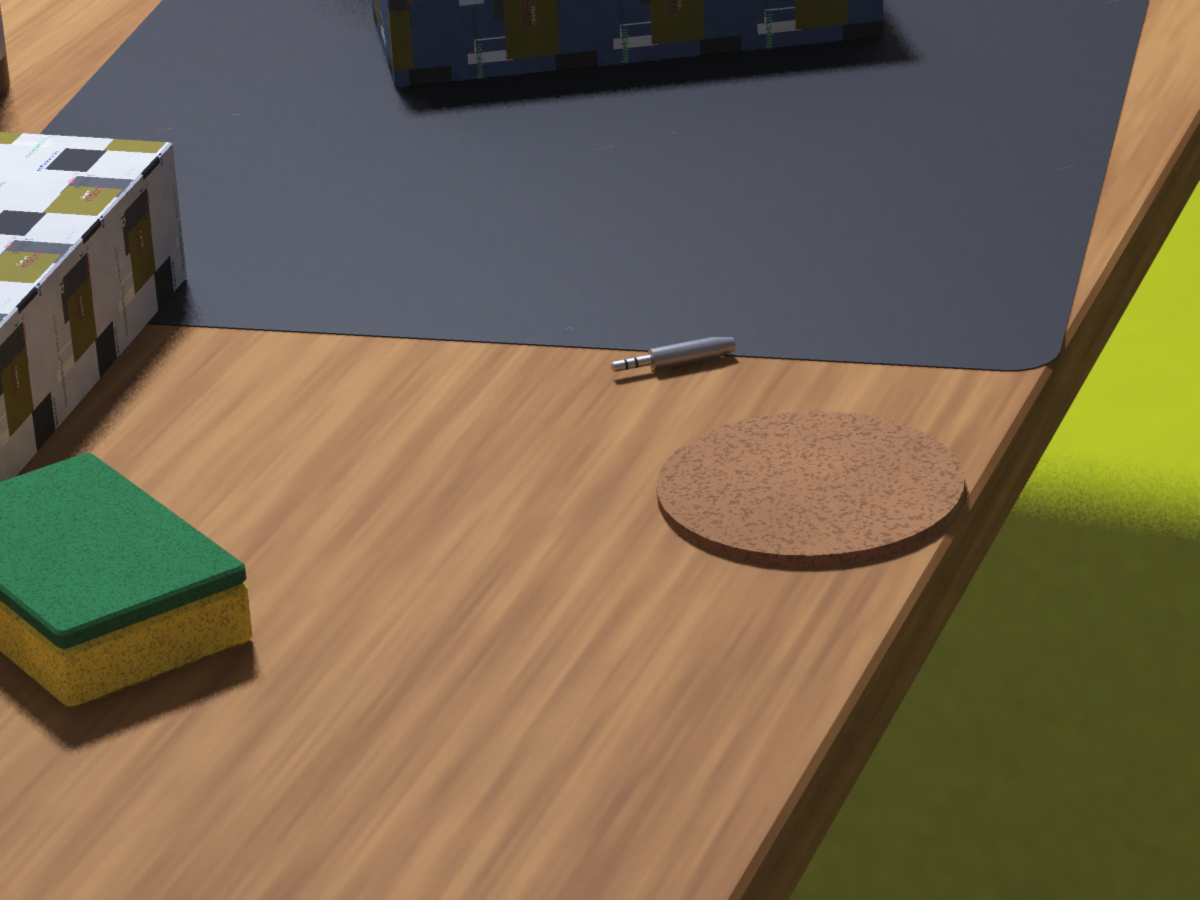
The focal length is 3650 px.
Question: Work out how far the sponge at 108,583 is from the camera's viewpoint.
Answer: Somewhere near 3.5ft.

Question: Tell me the distance from the viewpoint to the plug at 679,354.
Answer: Looks like 4.0ft.

Question: Give me the difference in range between the spot at pixel 32,122 and the spot at pixel 158,646, the first being farther.
Answer: My estimate is 1.3ft.

Question: Depth to the spot at pixel 58,869, please.
Answer: Roughly 3.2ft.

Question: how far away is the spot at pixel 101,428 from the camera in this shot
Answer: About 3.9ft.

Question: Which of the two, the spot at pixel 1189,828 or the spot at pixel 1186,419, is further from the camera?
Answer: My answer is the spot at pixel 1186,419.

